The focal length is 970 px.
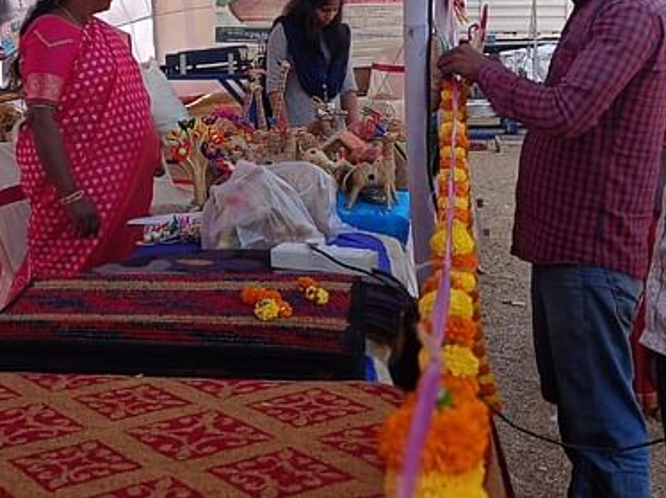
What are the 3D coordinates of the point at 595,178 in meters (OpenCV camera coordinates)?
(0.62, -0.18, 2.45)

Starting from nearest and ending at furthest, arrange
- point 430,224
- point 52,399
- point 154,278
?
point 52,399, point 154,278, point 430,224

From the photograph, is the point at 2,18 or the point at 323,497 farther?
the point at 2,18

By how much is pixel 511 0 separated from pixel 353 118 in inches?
374

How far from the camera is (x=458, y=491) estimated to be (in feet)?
2.78

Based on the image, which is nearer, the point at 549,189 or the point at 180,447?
the point at 180,447

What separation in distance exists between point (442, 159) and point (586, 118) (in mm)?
638

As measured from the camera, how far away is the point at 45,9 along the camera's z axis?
275 cm

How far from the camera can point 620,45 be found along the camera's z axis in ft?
7.61

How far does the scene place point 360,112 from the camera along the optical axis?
4700mm

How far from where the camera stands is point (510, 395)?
4.10 metres

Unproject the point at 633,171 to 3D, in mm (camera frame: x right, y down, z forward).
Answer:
(711, -194, 2458)

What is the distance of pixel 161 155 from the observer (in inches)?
135

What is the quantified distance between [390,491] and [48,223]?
227cm

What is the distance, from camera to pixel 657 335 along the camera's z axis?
197 cm

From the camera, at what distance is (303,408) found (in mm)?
1498

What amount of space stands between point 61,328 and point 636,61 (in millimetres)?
1449

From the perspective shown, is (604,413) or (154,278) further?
(604,413)

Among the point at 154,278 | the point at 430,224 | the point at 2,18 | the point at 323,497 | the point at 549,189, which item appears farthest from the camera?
the point at 2,18

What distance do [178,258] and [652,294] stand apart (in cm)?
112

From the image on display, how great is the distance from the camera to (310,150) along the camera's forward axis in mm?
3521

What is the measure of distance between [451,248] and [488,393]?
0.53 m

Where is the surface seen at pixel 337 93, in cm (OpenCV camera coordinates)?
(2, -81, 501)
